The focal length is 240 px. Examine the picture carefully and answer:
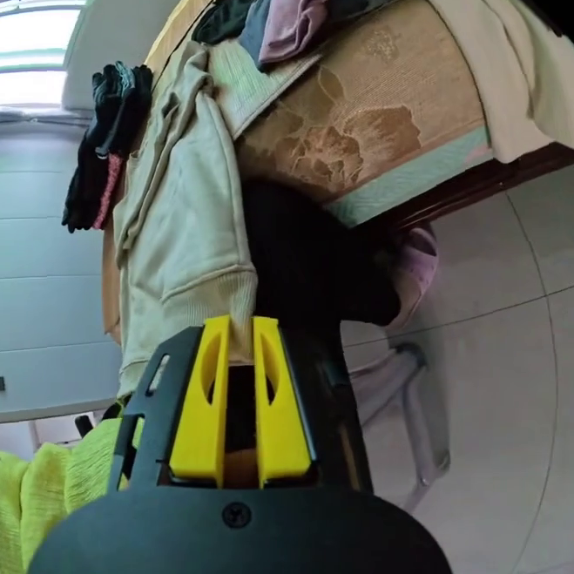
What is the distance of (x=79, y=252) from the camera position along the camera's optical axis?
126.2 cm

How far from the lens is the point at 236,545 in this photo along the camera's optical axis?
2.9cm

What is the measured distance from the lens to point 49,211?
115.4 cm

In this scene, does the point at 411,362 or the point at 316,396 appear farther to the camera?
the point at 411,362

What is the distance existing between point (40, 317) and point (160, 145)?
1458 mm

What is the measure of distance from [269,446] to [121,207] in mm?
669

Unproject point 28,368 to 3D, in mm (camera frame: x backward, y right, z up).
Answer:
(-811, -1465, -393)

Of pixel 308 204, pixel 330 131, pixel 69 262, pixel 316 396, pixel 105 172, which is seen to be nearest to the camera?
pixel 316 396

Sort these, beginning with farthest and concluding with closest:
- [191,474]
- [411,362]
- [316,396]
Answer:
[411,362], [316,396], [191,474]

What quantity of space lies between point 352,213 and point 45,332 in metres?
1.661

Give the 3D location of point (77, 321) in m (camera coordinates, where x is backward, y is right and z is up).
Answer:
(-1.132, -1.281, -0.160)

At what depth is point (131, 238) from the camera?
44.0 centimetres

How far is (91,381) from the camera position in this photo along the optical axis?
3.538 feet

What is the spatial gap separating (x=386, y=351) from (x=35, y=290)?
5.966 feet

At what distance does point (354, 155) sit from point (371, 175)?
0.115ft

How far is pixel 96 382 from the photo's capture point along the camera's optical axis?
109.5 centimetres

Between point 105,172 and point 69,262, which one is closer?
point 105,172

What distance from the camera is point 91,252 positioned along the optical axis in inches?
52.10

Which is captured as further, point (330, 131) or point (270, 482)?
point (330, 131)

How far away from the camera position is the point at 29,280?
0.959m

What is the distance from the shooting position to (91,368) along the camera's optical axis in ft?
3.622

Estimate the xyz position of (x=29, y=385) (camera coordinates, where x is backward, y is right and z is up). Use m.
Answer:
(-0.782, -1.451, -0.487)

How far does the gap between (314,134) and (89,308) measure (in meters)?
1.635
